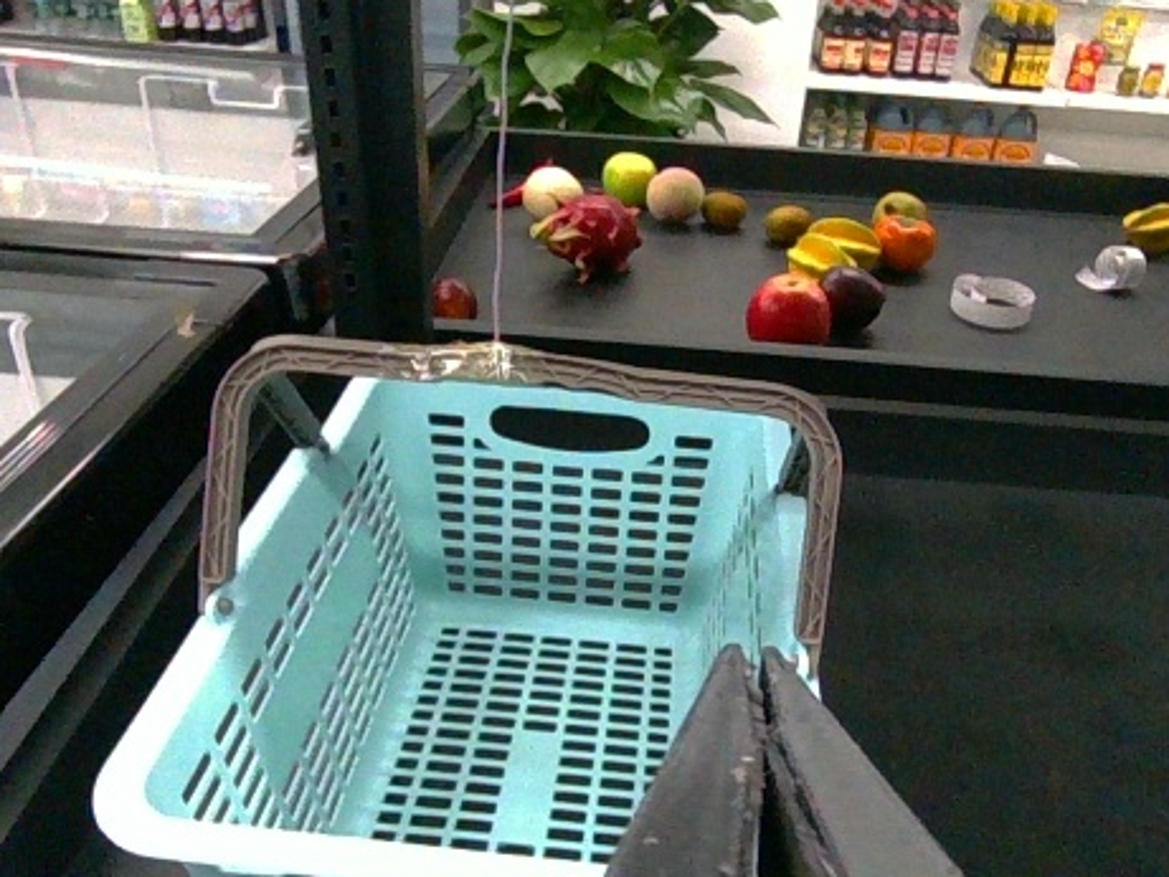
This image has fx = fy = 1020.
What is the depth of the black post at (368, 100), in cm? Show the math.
Actual size ≈ 9.3 cm
Opposite edges: (309, 103), (421, 98)
Size in pixels = √((421 - 309)² + (103 - 98)²) = 112 px
Distance = focal length · actual size / size in pixels = 1020 · 9.3 / 112 = 84.7 cm
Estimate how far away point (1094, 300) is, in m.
1.393
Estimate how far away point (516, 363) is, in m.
0.445
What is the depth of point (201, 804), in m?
0.444
